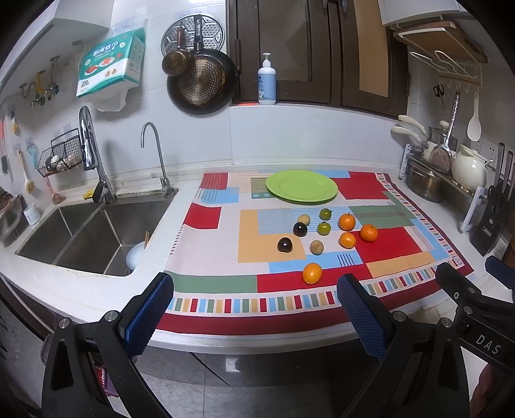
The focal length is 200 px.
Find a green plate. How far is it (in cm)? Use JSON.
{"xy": [292, 185], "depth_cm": 60.5}
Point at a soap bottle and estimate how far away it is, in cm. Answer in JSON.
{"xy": [267, 86], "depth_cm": 52.8}
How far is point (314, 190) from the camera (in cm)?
57.0
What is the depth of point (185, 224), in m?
0.433
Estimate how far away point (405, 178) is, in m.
0.666
